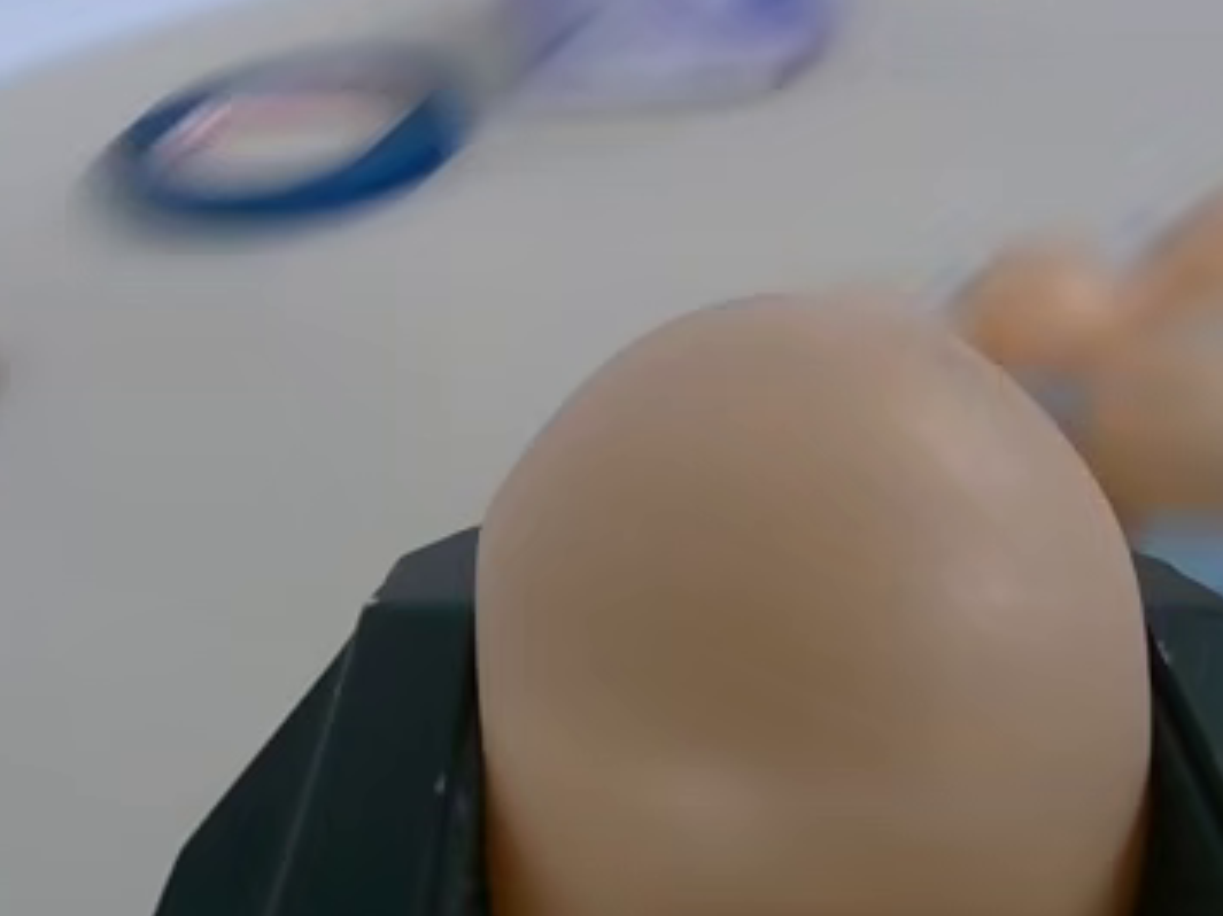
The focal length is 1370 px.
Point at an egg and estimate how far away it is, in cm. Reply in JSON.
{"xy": [814, 638], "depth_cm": 6.6}
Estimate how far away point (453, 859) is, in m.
0.065
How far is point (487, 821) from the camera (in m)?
0.072
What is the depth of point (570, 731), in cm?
6.9
